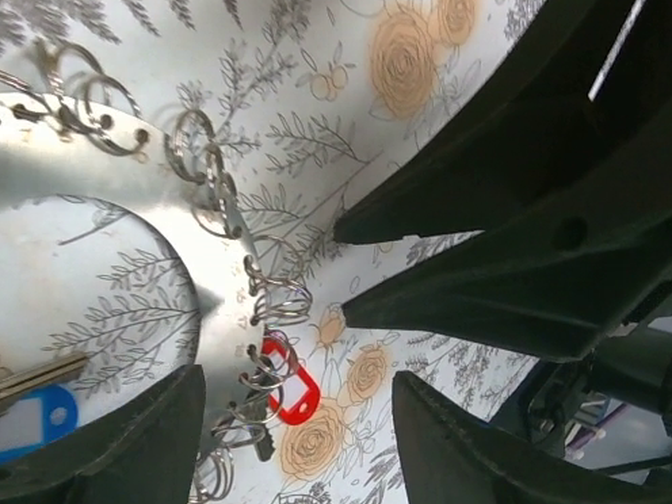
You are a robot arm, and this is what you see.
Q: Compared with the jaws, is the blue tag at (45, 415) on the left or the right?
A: Confirmed: left.
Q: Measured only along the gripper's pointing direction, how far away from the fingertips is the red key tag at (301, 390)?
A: 4.4 cm forward.
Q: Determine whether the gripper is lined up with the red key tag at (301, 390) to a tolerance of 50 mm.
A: No.
